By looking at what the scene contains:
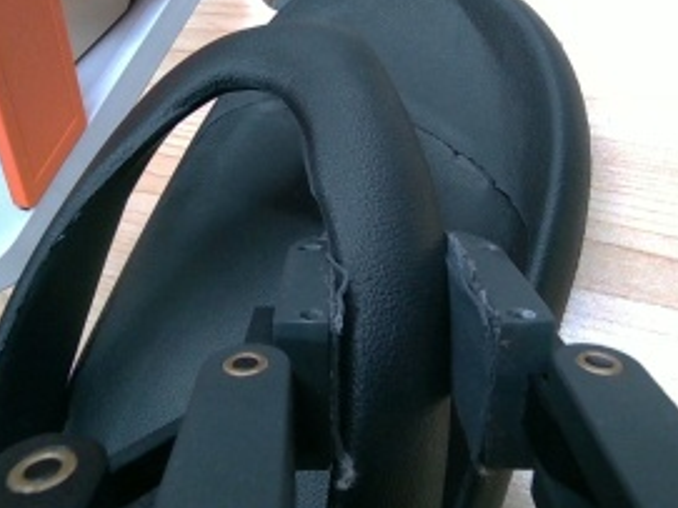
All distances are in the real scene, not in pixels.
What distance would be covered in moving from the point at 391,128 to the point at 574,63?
0.10m

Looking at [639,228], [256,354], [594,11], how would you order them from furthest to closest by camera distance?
[594,11] > [639,228] > [256,354]

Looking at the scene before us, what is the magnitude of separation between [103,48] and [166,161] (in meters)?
0.06

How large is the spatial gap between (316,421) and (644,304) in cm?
9.8

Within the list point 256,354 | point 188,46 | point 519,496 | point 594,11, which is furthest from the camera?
point 188,46

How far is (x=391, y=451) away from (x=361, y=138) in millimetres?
51

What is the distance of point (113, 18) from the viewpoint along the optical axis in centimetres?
21.5

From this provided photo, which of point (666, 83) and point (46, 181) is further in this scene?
point (46, 181)

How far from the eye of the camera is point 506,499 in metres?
0.10

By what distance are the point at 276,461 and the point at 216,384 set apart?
0.050 feet

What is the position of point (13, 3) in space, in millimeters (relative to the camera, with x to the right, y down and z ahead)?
(-95, -73, 158)

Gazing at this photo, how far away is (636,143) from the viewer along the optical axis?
15.2cm

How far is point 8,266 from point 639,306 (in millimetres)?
191

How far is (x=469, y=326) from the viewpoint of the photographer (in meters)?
0.08

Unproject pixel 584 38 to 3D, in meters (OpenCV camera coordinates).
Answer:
(0.078, -0.069, 0.171)

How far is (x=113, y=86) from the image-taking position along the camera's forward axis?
20.0cm

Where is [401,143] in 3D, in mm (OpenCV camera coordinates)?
(11, -19, 95)

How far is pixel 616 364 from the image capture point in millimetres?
69

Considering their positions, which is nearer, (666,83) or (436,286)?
(436,286)

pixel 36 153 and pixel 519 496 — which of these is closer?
pixel 519 496

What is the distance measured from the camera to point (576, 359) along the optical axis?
0.230 feet

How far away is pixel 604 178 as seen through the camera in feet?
0.49

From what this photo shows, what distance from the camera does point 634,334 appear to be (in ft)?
0.43
